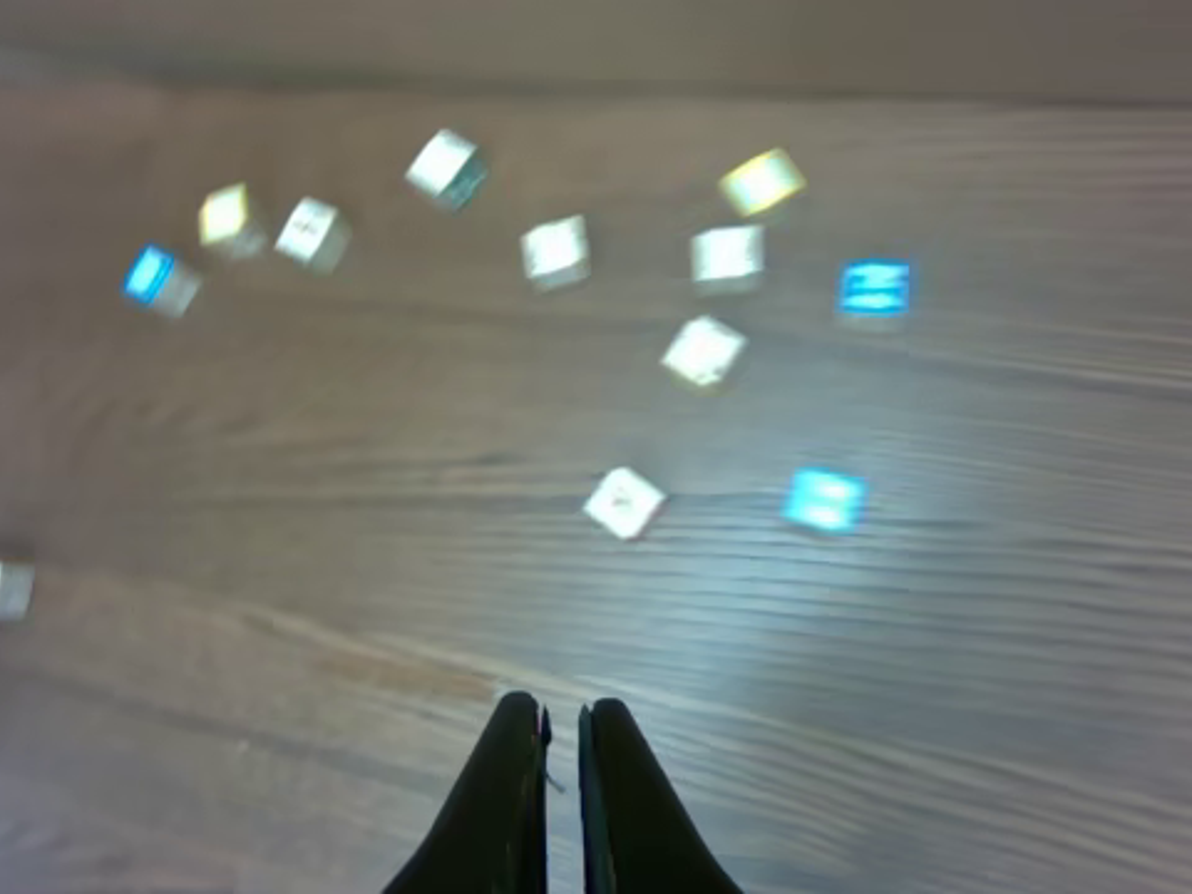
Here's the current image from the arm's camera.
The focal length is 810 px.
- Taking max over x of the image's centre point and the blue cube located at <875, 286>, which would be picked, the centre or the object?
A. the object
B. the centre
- A. the object
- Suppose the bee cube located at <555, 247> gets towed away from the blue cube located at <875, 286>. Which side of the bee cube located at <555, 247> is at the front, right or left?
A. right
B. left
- B. left
